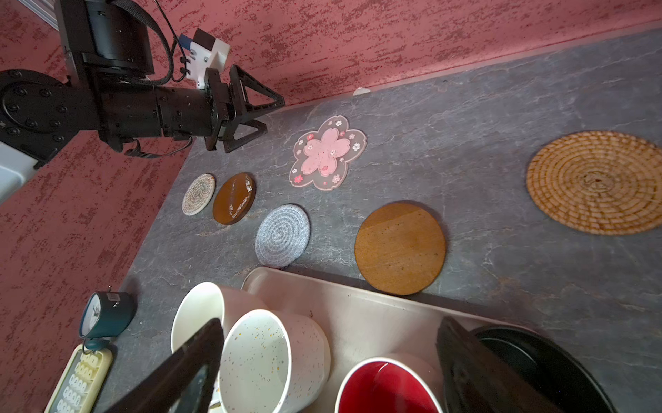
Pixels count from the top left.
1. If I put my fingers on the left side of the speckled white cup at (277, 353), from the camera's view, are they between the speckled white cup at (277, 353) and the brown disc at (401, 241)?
no
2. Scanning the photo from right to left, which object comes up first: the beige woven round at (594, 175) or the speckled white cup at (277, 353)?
the beige woven round
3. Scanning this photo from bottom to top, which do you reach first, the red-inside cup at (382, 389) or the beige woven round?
the red-inside cup
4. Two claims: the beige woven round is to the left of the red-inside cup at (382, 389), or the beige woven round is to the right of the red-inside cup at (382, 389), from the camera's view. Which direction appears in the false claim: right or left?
left
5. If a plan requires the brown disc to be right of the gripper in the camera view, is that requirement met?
yes
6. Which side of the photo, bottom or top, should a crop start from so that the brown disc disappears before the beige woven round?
bottom
